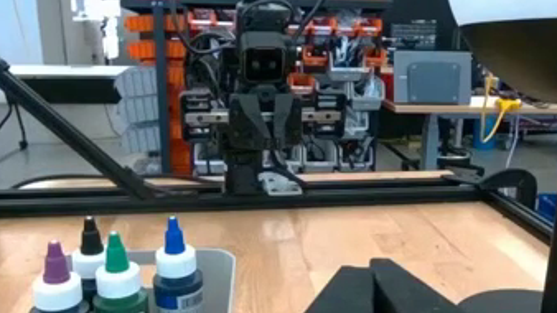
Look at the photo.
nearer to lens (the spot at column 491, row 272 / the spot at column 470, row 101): The spot at column 491, row 272.
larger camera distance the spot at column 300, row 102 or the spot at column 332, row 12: The spot at column 332, row 12.
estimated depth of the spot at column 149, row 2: 8.4 ft.
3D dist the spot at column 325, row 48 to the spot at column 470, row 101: 2.2 ft.
